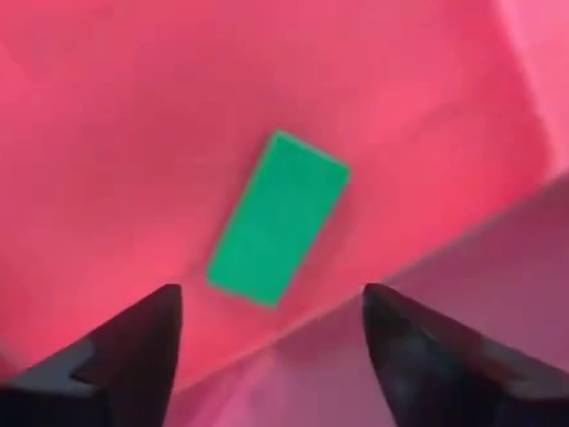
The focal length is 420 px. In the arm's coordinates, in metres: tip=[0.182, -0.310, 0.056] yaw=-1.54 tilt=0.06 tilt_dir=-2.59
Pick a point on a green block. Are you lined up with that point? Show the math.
Green block: pixel (300, 179)
Going straight down, the gripper lands at: (261, 230)
Error right in the picture ≈ 0.015 m
Error up in the picture ≈ 0.020 m
Picture right, in the arm's axes = (cos(yaw), sin(yaw)) = (cos(-1.54), sin(-1.54)) = (0.031, -1.000)
Picture up, in the arm's axes = (-sin(yaw), cos(yaw)) = (1.000, 0.031)
Move = error right * picture right + error up * picture up = 0.015 * (0.031, -1.000) + 0.020 * (1.000, 0.031) = (0.020, -0.014) m
Target = tip + move = (0.182, -0.310) + (0.020, -0.014) = (0.202, -0.324) m
Distance to move = sqrt(0.020^2 + (-0.014)^2) = 0.024 m
Lined up (within 0.02 m)? 0.024 >= 0.02, so no
